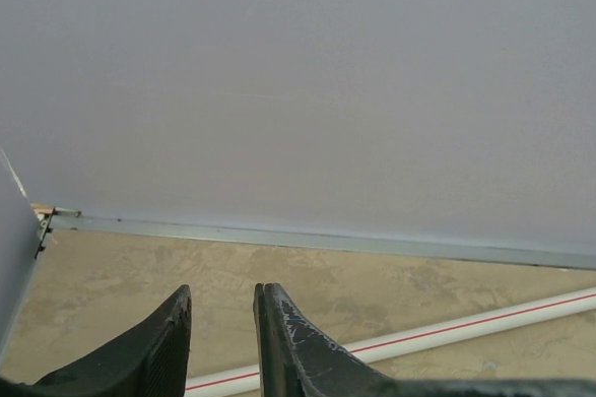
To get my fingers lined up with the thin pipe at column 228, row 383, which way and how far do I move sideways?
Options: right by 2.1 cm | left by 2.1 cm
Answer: left by 2.1 cm
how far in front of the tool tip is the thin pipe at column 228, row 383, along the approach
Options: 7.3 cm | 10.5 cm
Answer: 10.5 cm
